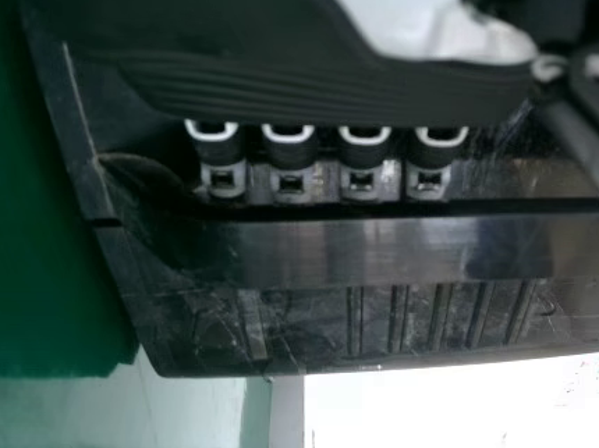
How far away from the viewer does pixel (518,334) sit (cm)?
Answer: 21.2cm.
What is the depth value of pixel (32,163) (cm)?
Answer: 15.5cm.
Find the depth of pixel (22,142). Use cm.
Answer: 14.9cm.
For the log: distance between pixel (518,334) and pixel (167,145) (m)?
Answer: 0.158m.
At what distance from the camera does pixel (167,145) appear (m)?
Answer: 0.149m.
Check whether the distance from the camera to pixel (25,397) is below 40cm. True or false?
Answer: True.
